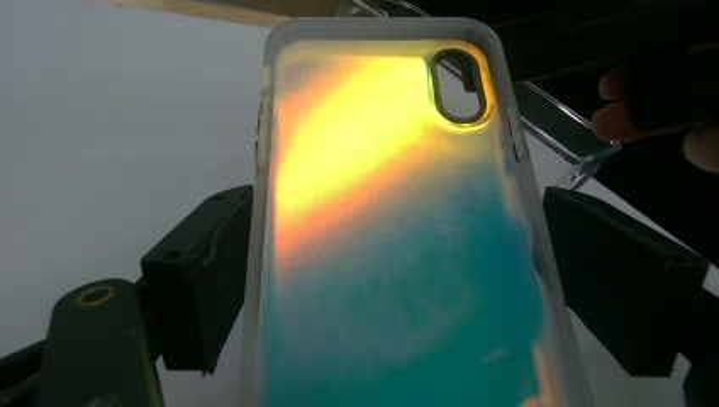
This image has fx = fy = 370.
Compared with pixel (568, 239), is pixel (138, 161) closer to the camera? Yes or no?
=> No
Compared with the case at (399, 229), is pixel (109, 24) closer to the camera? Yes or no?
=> No
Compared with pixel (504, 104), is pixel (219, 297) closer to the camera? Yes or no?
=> Yes
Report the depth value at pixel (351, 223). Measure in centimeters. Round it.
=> 9 centimeters
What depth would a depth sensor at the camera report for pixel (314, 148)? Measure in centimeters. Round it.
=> 9 centimeters
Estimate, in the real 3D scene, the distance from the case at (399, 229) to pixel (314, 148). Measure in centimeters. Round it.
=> 3 centimeters
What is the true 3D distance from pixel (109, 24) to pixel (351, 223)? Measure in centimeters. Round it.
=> 31 centimeters
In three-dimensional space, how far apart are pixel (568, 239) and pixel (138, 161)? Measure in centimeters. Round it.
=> 20 centimeters
